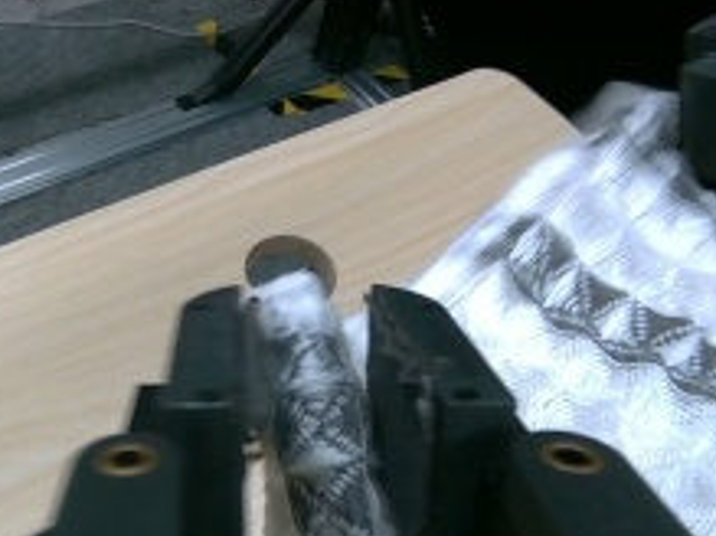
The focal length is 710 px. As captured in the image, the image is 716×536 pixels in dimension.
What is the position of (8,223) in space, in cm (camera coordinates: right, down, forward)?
(-57.0, -7.3, 109.0)

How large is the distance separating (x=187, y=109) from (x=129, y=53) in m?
0.20

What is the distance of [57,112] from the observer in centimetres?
125.8

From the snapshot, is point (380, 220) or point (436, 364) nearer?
point (436, 364)

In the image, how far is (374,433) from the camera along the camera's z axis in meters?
0.09

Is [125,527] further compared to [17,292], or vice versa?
[17,292]

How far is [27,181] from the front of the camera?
113.2 cm

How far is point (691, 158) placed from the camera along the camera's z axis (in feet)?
0.49

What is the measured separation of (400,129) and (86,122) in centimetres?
96.9

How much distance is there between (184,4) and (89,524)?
1627mm

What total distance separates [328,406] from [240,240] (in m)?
0.30

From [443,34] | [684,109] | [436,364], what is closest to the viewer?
[436,364]

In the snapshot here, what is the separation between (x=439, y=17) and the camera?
1.38 m

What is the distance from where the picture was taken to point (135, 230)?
0.37 m

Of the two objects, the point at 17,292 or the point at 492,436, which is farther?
the point at 17,292

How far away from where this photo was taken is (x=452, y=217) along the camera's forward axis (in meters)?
0.43

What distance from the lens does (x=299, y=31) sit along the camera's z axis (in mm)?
1537

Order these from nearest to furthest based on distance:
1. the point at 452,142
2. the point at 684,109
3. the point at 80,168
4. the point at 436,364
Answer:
the point at 436,364 → the point at 684,109 → the point at 452,142 → the point at 80,168

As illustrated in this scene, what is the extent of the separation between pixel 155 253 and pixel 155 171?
0.92m

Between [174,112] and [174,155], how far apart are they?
0.10m

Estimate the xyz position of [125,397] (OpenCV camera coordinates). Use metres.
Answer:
(-0.106, 0.059, 0.310)

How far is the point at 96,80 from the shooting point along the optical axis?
133.1 centimetres

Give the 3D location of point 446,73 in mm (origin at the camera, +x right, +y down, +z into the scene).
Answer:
(163, -373, 1418)
